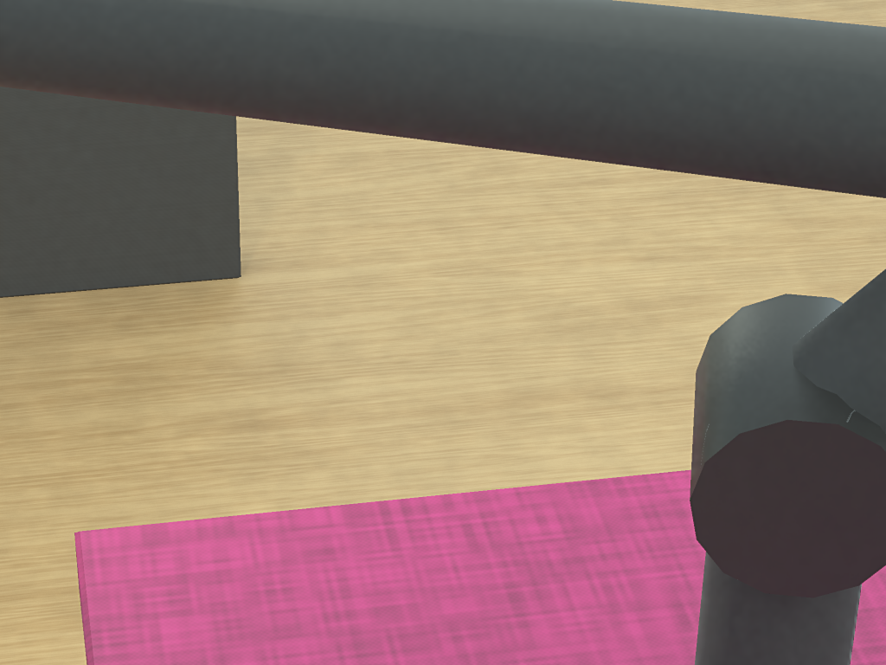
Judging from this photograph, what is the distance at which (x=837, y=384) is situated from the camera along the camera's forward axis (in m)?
0.566

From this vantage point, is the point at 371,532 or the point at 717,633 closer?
the point at 717,633

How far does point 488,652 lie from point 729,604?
0.194 meters

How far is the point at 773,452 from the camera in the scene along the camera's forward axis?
1.845 ft

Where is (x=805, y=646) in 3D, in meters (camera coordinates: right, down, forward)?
(0.093, 0.081, 0.604)

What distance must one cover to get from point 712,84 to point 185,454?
191.1 centimetres

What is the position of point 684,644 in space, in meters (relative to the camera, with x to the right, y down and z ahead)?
(0.082, 0.105, 0.792)

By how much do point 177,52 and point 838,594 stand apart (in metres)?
0.221

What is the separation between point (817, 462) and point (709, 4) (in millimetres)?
2904

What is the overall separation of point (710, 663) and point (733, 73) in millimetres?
162

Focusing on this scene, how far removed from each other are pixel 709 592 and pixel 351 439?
1.855 m

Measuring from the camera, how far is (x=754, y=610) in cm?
60.1

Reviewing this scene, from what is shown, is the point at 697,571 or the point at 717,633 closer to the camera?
the point at 717,633

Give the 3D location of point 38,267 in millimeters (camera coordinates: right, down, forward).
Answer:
(-460, -73, 2671)

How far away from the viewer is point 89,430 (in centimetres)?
246.6

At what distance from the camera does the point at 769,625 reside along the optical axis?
1.972 ft

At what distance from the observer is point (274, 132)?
304.2 centimetres

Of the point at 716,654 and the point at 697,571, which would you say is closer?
the point at 716,654

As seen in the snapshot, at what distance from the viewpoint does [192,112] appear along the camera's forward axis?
102.51 inches

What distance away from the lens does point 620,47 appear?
0.570m

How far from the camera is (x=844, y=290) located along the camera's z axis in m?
2.737
